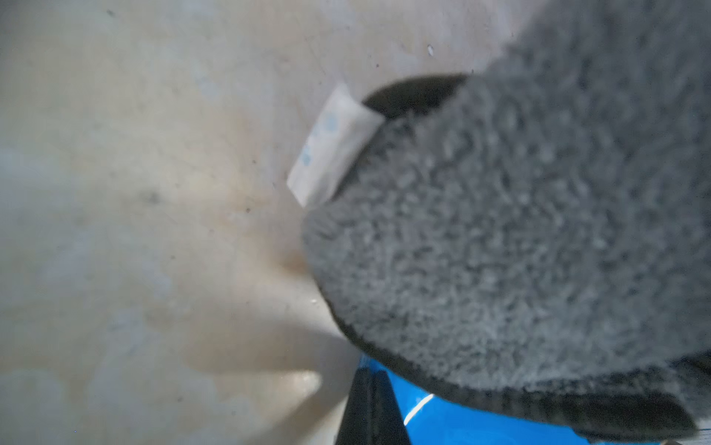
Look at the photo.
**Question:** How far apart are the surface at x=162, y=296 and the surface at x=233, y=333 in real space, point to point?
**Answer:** Approx. 2.1 cm

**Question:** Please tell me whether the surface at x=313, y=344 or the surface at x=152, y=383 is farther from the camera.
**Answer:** The surface at x=313, y=344

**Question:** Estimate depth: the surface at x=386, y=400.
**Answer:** Approx. 7.4 cm

